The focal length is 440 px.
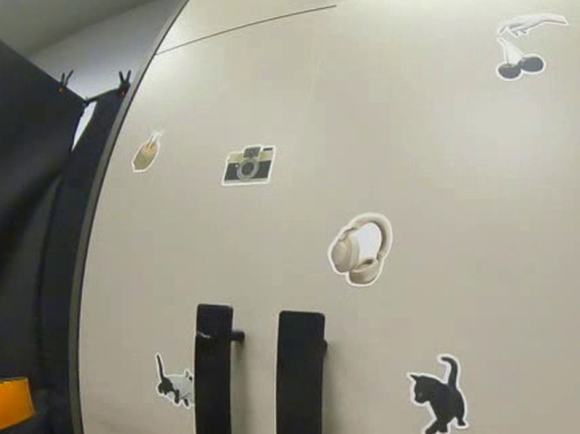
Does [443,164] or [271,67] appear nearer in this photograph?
[443,164]

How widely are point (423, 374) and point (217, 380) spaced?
0.134 m

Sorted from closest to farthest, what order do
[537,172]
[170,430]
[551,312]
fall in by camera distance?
[551,312] < [537,172] < [170,430]

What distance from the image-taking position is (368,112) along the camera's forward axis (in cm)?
33.0

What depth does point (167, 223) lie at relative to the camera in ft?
1.276

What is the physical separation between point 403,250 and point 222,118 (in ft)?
0.769

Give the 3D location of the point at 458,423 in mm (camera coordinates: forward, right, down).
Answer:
(221, 98, 147)

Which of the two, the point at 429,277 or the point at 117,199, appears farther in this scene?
the point at 117,199

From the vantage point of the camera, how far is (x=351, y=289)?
28.5 centimetres

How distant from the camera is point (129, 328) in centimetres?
37.4

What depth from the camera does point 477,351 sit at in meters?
0.232

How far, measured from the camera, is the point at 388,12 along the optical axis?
14.64 inches

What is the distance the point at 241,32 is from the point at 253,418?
17.49 inches

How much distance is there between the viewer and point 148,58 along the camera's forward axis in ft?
1.727

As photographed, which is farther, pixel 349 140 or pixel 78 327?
pixel 78 327

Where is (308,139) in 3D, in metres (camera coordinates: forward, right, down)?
(0.346, 0.013, -0.072)

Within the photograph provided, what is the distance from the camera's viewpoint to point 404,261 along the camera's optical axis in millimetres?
274

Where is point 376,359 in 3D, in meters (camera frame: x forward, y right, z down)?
(0.261, 0.053, 0.106)

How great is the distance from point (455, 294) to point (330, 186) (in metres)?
0.131

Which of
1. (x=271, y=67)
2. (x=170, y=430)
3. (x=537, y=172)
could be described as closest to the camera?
(x=537, y=172)

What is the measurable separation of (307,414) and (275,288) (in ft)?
0.358

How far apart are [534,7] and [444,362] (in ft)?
1.175

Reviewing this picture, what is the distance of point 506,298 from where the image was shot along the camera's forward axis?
23.5 centimetres
